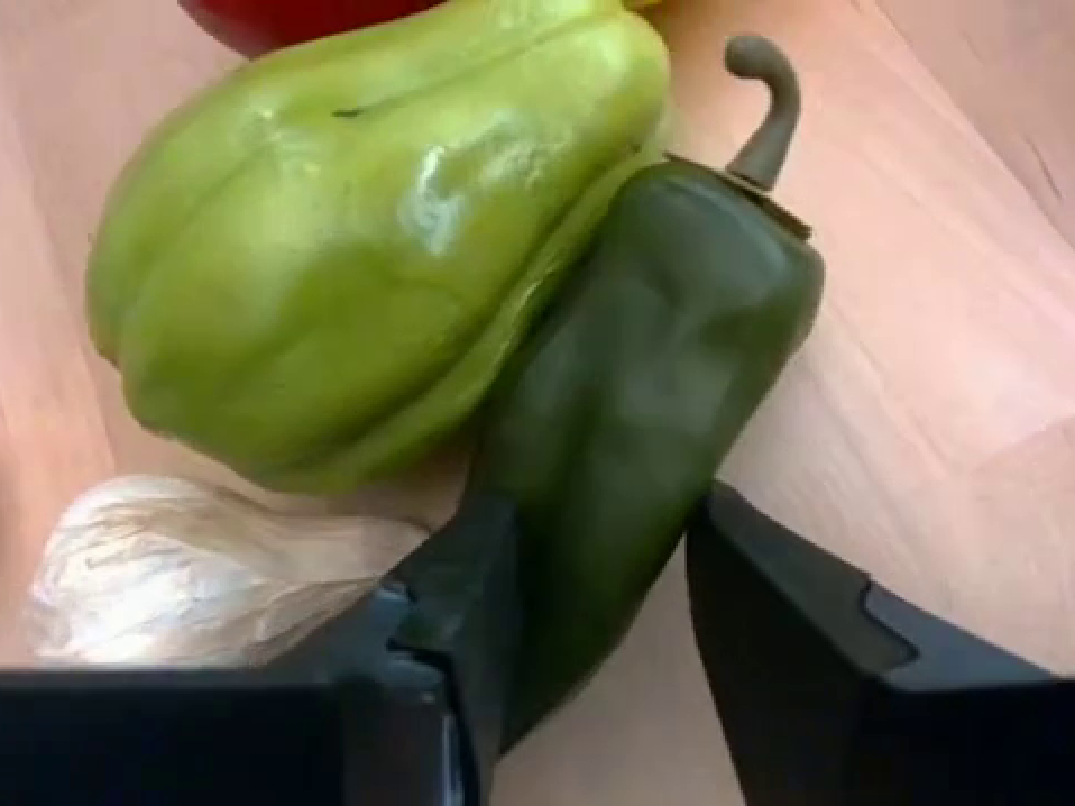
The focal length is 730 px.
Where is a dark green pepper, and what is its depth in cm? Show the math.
Pixel: (642, 371)
Edge pixels: (538, 330), (730, 448)
Apparent span = √((730 − 538)² + (448 − 330)²) = 225 px
Real span ≈ 3.1 cm
Distance from the camera = focal length × real span / apparent span = 730 × 3.1 / 225 = 10.1 cm
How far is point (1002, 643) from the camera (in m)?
0.11
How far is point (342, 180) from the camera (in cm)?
9.8
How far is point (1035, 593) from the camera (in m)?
0.11
